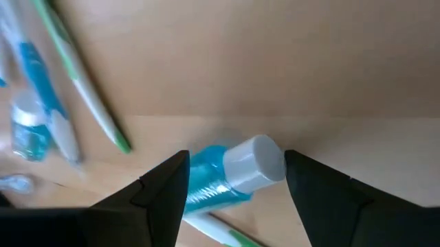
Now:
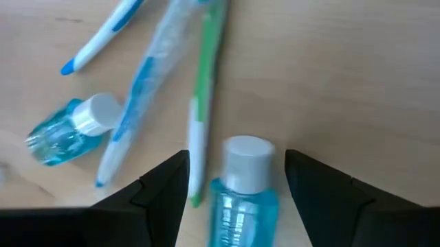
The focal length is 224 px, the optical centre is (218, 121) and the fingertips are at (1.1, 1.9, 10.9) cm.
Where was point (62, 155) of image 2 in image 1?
[43, 148]
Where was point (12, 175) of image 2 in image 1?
[36, 181]
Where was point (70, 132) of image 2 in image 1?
[29, 130]
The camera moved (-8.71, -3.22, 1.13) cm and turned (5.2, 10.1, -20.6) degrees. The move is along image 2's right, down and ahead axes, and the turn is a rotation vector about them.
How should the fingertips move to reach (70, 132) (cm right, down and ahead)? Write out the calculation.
Same point in image 1: (29, 130)
Lens distortion: small
With the camera's turn undone = (29, 130) rotated by (-5.2, -10.1, 20.6) degrees = (-41, 66)
Parallax in x = -41 - 70 = -111 px
Pixels from centre = -41 - 218 = -259 px
Depth = (focal length * move right - pixels from centre * move ahead) / parallax = (224 * (-8.71) - (-259) * 1.13) / (-111) = (-1951.04 - (-292.67)) / (-111) = -1658.37 / (-111) = 14.9 cm
Right of the camera ~ -10.0 cm
Down from the camera ~ 0.7 cm
Offset = (right, down, depth) - fingertips = (-10.0, 0.7, 14.9) - (1.1, 1.9, 10.9) = (-11.1, -1.2, 4.0) cm
Would closing now pinch that exact spot? no
